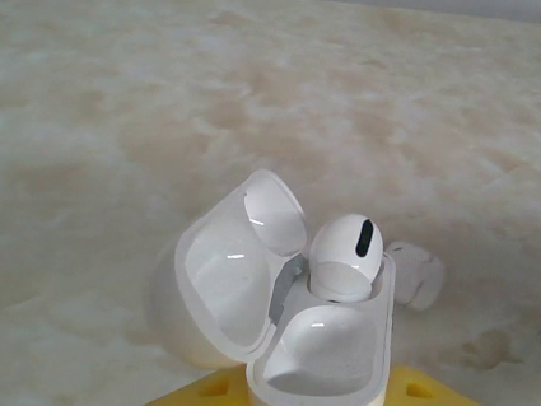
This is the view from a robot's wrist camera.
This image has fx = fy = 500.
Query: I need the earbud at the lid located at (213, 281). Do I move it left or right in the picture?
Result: left
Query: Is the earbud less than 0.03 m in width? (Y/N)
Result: Y
